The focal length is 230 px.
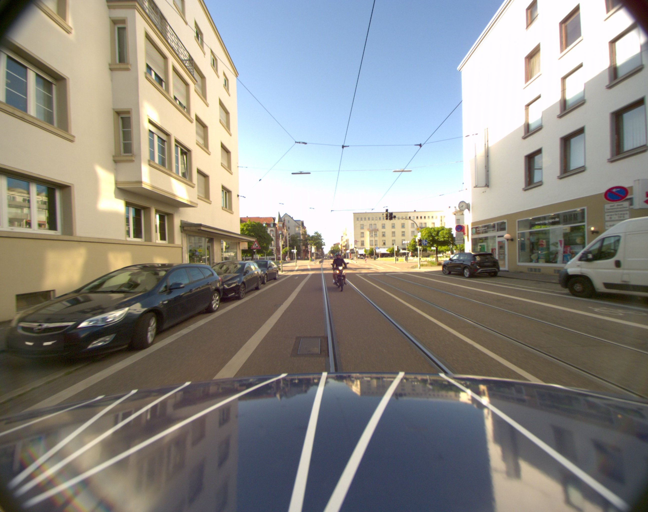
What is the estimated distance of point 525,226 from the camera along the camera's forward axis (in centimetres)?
1463

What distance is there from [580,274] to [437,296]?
4285 mm

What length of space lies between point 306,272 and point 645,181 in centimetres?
2075

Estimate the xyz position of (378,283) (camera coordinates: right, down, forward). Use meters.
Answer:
(3.03, 1.44, 12.99)

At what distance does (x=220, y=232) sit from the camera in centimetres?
1418

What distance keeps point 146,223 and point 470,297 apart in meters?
13.5

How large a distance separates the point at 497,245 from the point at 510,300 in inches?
433

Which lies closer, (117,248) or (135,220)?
(117,248)

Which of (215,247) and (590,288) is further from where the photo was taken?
(215,247)

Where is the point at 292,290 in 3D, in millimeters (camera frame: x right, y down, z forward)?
(-1599, 1595, 11237)

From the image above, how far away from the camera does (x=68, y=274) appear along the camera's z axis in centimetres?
670

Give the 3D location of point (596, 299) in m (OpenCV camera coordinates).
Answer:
(9.13, 1.38, 7.67)

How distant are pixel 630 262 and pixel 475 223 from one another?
539 inches

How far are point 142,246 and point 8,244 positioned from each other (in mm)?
3872

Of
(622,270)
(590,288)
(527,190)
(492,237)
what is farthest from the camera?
(492,237)

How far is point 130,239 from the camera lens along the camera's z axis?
9260 millimetres

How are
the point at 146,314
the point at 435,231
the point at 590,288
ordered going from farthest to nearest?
the point at 435,231 > the point at 590,288 > the point at 146,314

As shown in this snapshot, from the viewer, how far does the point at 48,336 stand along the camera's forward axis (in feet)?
10.5

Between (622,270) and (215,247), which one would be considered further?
(215,247)

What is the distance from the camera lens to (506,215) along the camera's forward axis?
15609 mm

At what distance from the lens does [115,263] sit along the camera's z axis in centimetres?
817

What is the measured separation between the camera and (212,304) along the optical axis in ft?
21.6

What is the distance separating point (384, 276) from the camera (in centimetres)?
1696
